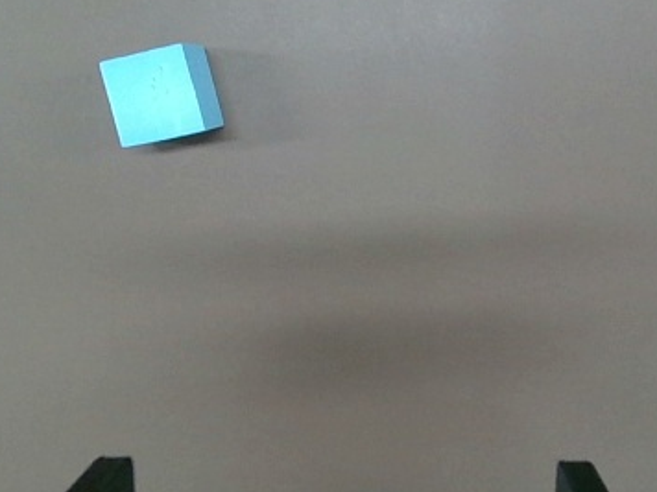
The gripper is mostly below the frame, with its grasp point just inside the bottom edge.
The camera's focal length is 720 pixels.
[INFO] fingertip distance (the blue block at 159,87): 38 centimeters
